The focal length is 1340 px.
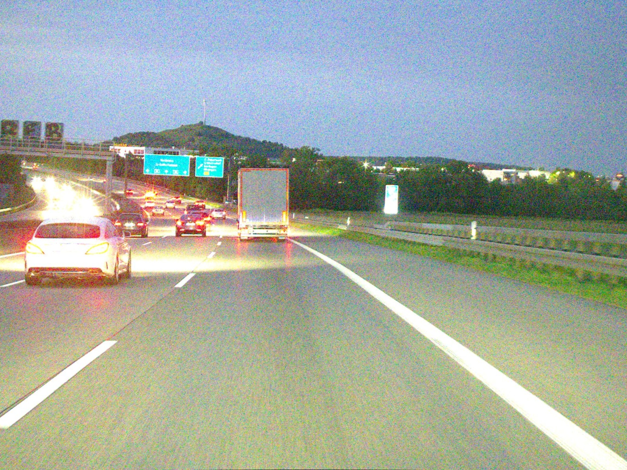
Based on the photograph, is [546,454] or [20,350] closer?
[546,454]

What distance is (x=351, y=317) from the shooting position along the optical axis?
19.4 metres

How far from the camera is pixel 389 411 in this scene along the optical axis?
10266mm

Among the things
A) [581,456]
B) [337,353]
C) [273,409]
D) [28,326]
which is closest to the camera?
[581,456]

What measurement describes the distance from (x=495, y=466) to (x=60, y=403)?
3.97 m

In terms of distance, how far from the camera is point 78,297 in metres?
23.2

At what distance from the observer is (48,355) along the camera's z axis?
14.0 metres

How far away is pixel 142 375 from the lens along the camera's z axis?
12.4 metres

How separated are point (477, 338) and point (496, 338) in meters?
0.23

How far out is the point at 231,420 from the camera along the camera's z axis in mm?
9893

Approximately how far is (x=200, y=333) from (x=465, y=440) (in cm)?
794

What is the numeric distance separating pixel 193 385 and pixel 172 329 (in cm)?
554

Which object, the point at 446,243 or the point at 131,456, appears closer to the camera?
the point at 131,456

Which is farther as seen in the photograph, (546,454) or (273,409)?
(273,409)

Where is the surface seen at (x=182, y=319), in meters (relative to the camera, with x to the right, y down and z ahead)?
(-1.84, 1.17, 18.76)

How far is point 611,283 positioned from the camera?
24.6 meters

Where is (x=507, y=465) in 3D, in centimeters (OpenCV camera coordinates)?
(117, 138, 814)

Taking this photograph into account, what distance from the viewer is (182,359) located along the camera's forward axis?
45.2 feet

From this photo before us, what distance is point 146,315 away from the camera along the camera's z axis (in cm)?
1937

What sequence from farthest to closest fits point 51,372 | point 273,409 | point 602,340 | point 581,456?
point 602,340 > point 51,372 > point 273,409 > point 581,456

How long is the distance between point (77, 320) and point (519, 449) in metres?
10.7

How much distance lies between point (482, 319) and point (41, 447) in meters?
11.4

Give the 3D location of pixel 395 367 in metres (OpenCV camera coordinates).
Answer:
(0.82, 1.31, 13.36)
